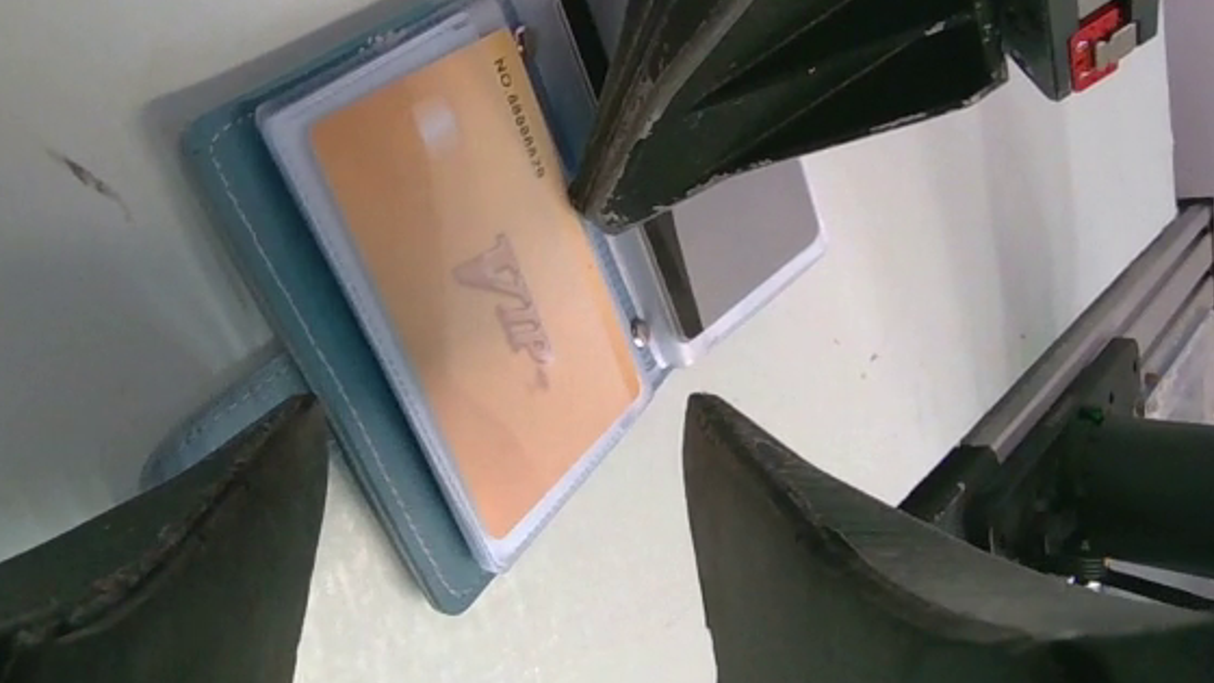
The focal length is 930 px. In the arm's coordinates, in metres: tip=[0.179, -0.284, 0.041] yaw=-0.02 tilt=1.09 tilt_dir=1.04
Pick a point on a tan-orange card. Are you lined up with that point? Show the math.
Tan-orange card: at (434, 155)
Where the gripper would land, going straight down: (416, 405)
Offset right in the picture ≈ 0.004 m
Offset up in the picture ≈ 0.046 m
Picture right, in the arm's axes = (cos(yaw), sin(yaw)) = (cos(-0.02), sin(-0.02)) = (1.000, -0.020)
Picture up, in the arm's axes = (-sin(yaw), cos(yaw)) = (0.020, 1.000)
Move = offset right * picture right + offset up * picture up = 0.004 * (1.000, -0.020) + 0.046 * (0.020, 1.000) = (0.005, 0.046) m
Goal = tip + move = (0.179, -0.284) + (0.005, 0.046) = (0.184, -0.238) m
Length of the move = sqrt(0.005^2 + 0.046^2) = 0.046 m
Lined up (within 0.02 m)? 0.046 >= 0.02, so no
